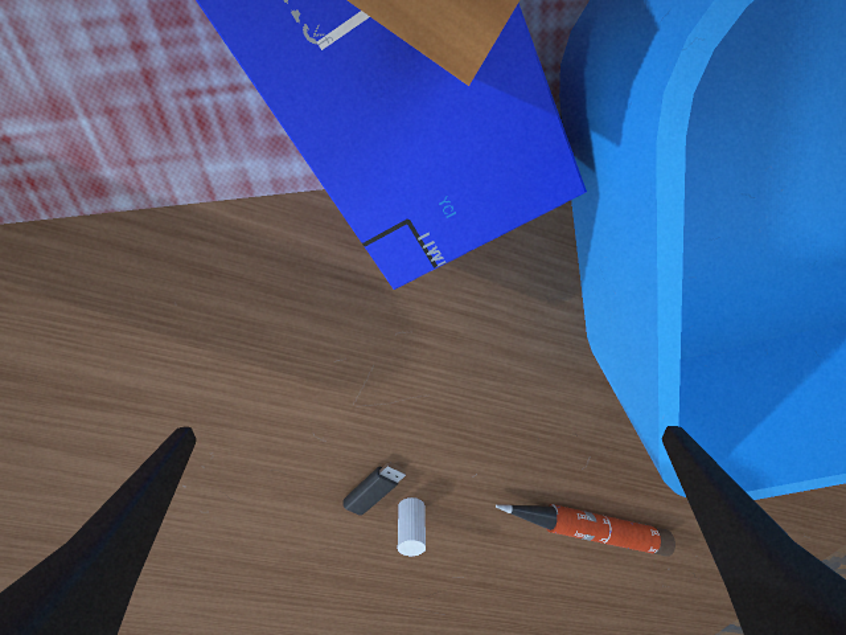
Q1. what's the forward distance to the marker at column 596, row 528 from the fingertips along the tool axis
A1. 9.8 cm

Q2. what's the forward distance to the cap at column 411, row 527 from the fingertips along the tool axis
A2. 8.9 cm

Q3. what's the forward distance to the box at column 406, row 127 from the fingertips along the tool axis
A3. 7.3 cm

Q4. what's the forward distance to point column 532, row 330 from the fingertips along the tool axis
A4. 11.4 cm

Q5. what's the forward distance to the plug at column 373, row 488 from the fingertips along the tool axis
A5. 10.0 cm

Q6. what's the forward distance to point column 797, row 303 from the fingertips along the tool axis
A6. 11.5 cm

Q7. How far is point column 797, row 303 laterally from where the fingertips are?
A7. right: 18.0 cm

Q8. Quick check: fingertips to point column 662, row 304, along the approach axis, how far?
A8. 3.5 cm

